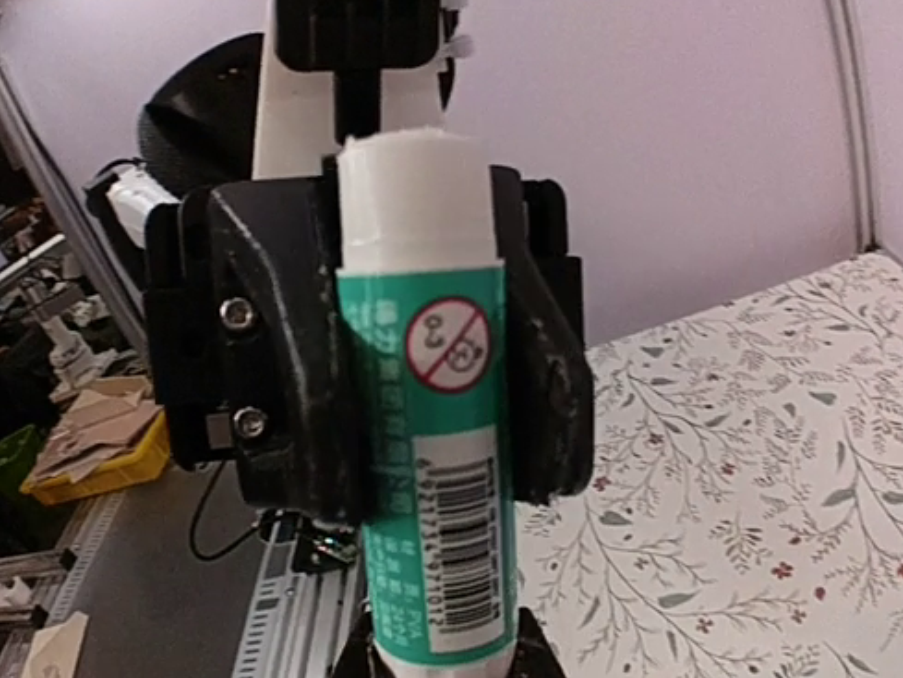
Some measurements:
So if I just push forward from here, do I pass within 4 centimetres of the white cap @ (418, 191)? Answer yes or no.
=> no
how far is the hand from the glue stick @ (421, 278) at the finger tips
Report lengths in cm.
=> 6.3 centimetres.
